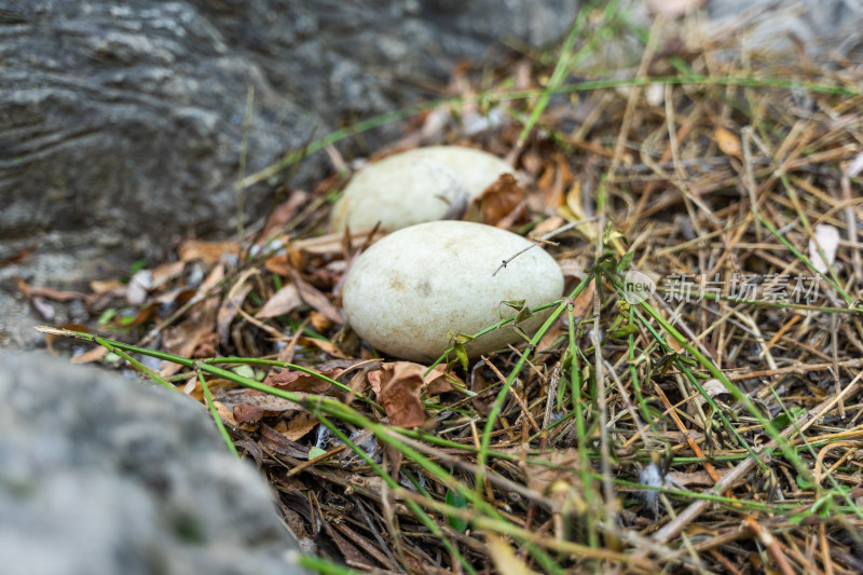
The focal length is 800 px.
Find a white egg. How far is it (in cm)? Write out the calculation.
Location: (446, 288)
Edges: (342, 303), (560, 273)
Size in the image = √((560 − 342)² + (303 − 273)²) = 220 px
Physical size ≈ 10.2 cm
Distance = focal length × physical size / size in the image = 800 × 10.2 / 220 = 37.1 cm
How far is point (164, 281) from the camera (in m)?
0.457
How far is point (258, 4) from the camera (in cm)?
49.1
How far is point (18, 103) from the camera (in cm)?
42.0
